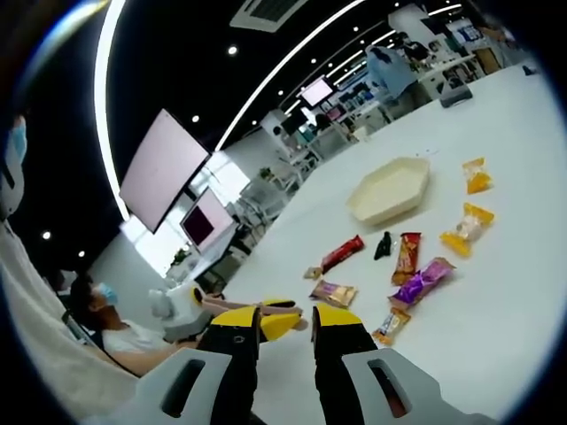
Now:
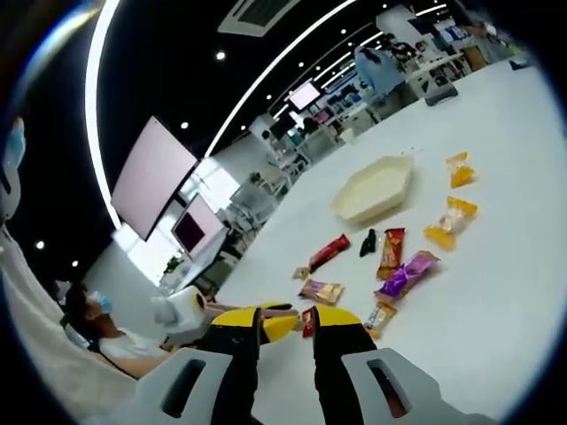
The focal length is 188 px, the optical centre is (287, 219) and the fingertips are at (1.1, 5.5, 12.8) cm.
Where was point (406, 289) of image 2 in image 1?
[421, 295]
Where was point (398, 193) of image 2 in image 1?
[414, 196]
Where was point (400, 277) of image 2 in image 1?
[416, 284]
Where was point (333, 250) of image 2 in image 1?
[347, 251]
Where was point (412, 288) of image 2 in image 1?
[427, 294]
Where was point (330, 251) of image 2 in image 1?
[344, 251]
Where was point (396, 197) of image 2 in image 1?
[412, 200]
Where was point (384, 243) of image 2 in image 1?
[400, 247]
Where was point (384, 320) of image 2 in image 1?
[398, 326]
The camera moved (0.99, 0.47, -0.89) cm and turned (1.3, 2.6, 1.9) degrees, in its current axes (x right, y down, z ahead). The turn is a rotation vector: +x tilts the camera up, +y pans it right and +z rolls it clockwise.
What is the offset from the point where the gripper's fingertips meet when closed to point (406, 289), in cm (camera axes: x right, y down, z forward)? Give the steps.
Match in image 1: (421, 295)
Lens distortion: too large to triangulate
Depth by eye ≈ 16.9 cm
Right of the camera ≈ 13.3 cm
Down from the camera ≈ 7.8 cm
Offset = (right, down, depth) − fingertips = (13.3, 7.8, 16.9) − (1.1, 5.5, 12.8) = (12.2, 2.3, 4.1) cm
Between the fingers? no
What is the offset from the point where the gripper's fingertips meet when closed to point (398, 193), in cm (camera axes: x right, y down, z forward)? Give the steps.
Match in image 1: (414, 196)
Lens distortion: too large to triangulate
Depth by eye ≈ 27.1 cm
Right of the camera ≈ 18.5 cm
Down from the camera ≈ -4.3 cm
Offset = (right, down, depth) − fingertips = (18.5, -4.3, 27.1) − (1.1, 5.5, 12.8) = (17.4, -9.8, 14.3) cm
Between the fingers? no
